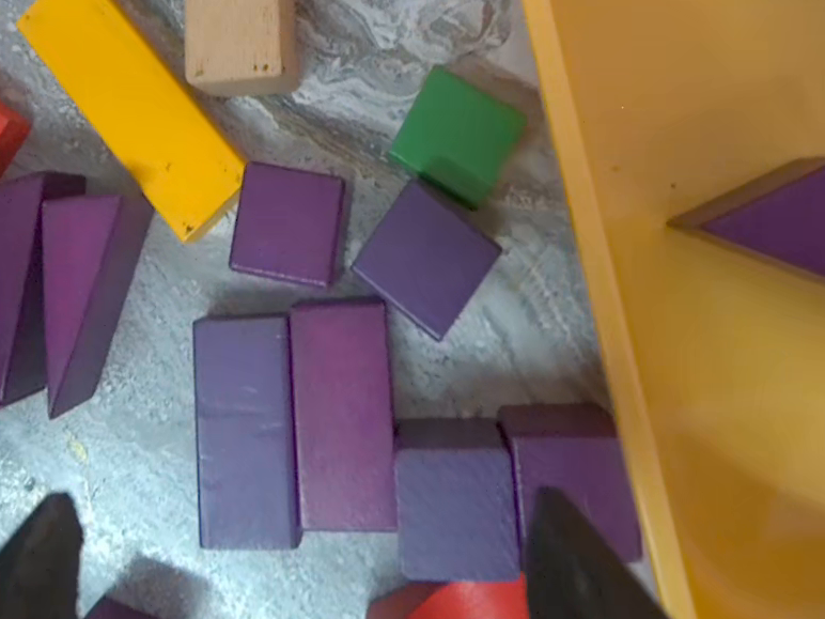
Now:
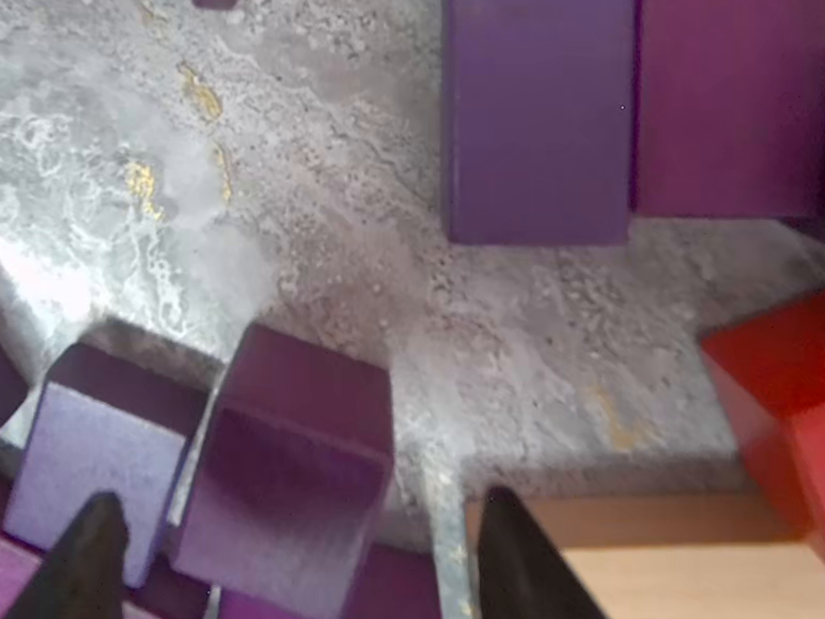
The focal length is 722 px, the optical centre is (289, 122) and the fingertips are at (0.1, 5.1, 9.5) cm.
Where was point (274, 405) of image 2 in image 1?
out of view
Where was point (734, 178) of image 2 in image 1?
[350, 510]
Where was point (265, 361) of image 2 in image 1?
out of view
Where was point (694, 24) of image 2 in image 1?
[321, 418]
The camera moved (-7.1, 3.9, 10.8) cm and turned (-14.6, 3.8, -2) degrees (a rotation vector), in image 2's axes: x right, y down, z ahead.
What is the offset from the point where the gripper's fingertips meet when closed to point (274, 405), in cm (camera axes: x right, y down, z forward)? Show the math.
In image 1: out of view, so can't triangulate
Depth by eye: about 11.6 cm
Right of the camera: about -0.2 cm
Down from the camera: about 4.2 cm
Offset = (right, down, depth) - fingertips = (-0.2, 4.2, 11.6) - (0.1, 5.1, 9.5) = (-0.3, -0.9, 2.1) cm
Between the fingers? no
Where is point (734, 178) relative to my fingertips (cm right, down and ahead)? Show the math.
In image 1: (350, 510)
Lens distortion: small
Without the rotation = (350, 510) rotated by (14.6, -3.8, 2) degrees = (289, 298)
Parallax in x = 289 - 734 = -445 px
Pixels from centre = 289 - 289 = 0 px
Depth = (focal length * move right - pixels from centre * move ahead) / parallax = (722 * (-7.1) - 0 * 10.8) / (-445) = (-5126.2 - 0) / (-445) = -5126.2 / (-445) = 11.5 cm
Right of the camera = (x - centre x) * depth / focal length = (734 - 289) * 11.5 / 722 = 7.1 cm
Down from the camera = (y - centre y) * depth / focal length = (178 - 122) * 11.5 / 722 = 0.9 cm
Offset = (right, down, depth) - fingertips = (7.1, 0.9, 11.5) - (0.1, 5.1, 9.5) = (7.0, -4.2, 2.0) cm
Between the fingers? no
